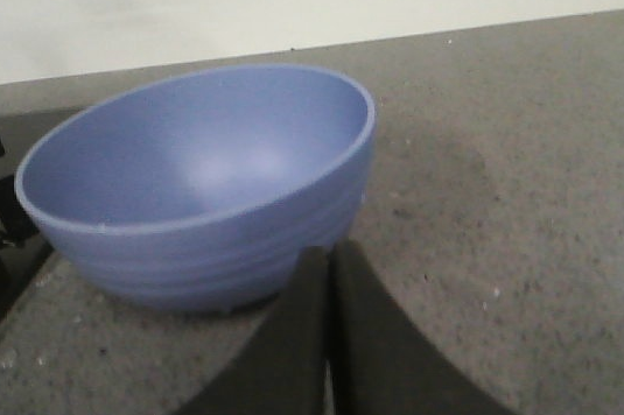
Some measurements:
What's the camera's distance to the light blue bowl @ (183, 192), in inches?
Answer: It's about 12.0 inches away.
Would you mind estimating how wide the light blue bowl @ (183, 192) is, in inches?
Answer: 4.8 inches
